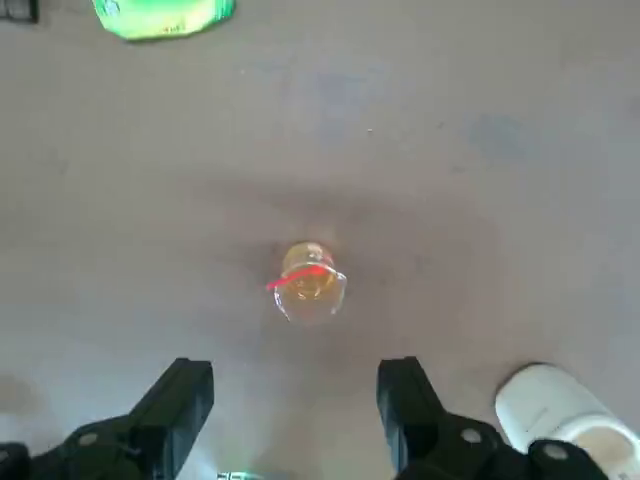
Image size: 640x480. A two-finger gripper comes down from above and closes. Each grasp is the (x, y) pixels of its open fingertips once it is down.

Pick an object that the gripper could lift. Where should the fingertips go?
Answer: [[277, 268], [343, 269]]

